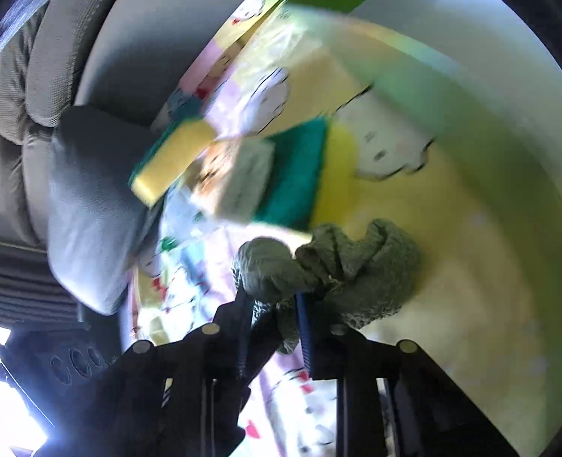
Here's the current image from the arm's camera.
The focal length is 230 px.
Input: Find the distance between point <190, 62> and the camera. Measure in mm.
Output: About 353 millimetres
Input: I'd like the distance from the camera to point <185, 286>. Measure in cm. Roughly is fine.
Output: About 29 centimetres
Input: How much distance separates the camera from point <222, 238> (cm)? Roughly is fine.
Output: About 23 centimetres
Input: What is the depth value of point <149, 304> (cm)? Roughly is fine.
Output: About 39 centimetres
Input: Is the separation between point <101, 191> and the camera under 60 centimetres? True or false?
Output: True
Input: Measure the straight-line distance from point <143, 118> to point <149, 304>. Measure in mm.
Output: About 415 millimetres
